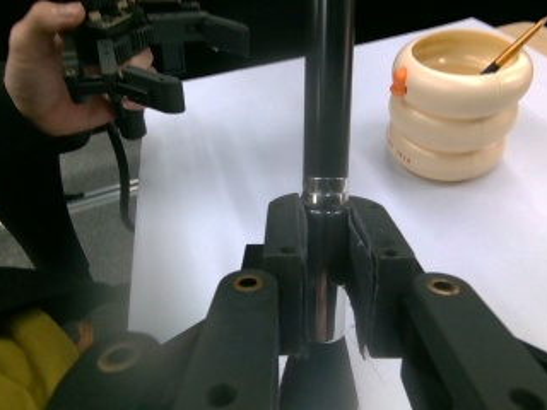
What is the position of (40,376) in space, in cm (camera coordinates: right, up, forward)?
(-20.1, -14.8, 32.7)

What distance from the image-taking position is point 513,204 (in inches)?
11.44

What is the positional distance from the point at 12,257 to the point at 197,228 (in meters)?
1.340

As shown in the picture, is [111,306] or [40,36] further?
[111,306]

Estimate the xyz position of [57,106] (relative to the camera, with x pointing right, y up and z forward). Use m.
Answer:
(-0.177, 0.081, 0.310)

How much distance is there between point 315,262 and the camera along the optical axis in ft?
0.289

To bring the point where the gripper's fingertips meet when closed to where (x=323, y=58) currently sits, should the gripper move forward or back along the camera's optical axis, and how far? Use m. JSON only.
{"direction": "back", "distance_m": 0.034}

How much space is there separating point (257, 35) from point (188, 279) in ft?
2.170

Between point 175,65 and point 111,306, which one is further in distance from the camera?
point 111,306

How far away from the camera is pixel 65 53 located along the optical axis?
0.797 feet

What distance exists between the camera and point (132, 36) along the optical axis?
27.9cm

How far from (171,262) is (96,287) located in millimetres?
203

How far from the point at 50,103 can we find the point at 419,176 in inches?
12.47

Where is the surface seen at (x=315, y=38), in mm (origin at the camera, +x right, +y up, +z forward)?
(9, 36, 79)

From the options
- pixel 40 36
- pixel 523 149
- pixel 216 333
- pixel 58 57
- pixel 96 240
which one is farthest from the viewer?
pixel 96 240

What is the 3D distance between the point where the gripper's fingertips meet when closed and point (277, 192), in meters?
0.230

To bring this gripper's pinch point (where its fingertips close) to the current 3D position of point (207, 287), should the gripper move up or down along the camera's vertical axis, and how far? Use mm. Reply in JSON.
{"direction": "down", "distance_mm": 56}

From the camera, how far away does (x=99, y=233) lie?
1.375m

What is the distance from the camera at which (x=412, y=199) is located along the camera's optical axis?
1.020 feet

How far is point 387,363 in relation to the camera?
0.731 ft

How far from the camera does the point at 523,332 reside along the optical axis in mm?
222

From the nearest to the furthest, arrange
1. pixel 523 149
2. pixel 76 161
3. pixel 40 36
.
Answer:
pixel 40 36, pixel 523 149, pixel 76 161

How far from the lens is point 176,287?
0.286 metres

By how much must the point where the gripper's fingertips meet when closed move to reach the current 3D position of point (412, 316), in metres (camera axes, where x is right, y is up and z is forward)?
(0.010, -0.013, -0.049)

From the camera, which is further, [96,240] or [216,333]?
[96,240]

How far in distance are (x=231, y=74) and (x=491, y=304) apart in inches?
16.88

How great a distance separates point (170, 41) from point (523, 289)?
0.316 metres
